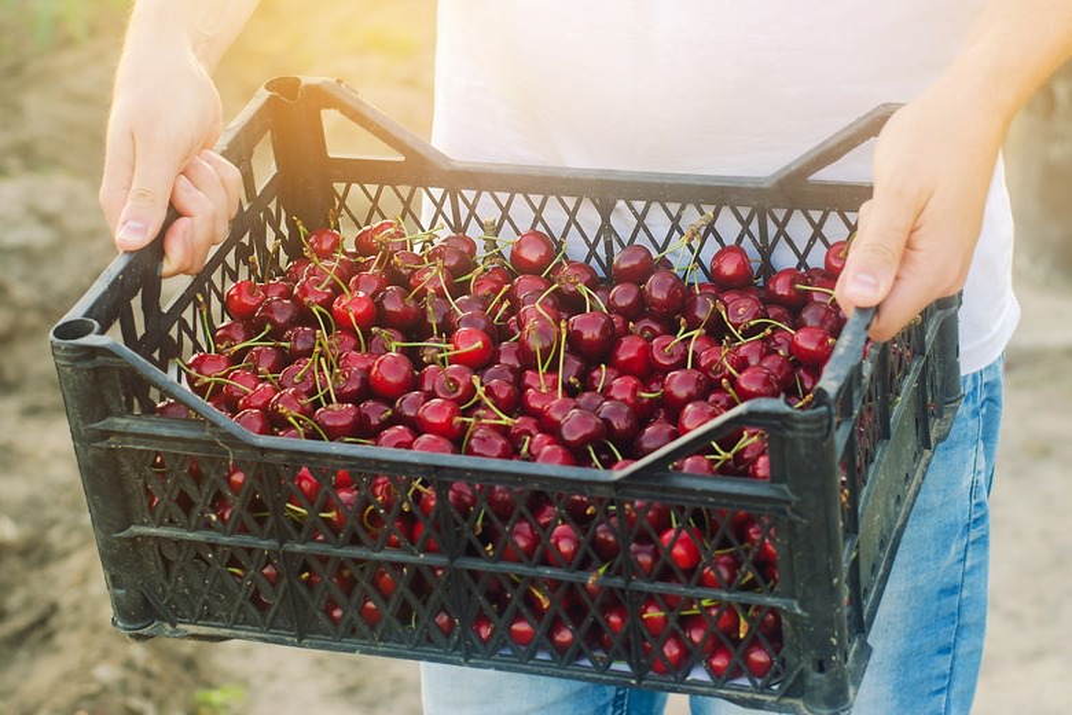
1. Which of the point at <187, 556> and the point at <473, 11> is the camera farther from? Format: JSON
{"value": "point at <473, 11>"}
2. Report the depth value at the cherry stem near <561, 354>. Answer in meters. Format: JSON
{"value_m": 1.29}
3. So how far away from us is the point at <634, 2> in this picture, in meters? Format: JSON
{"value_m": 1.37}
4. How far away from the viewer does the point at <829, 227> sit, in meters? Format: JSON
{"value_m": 1.37}
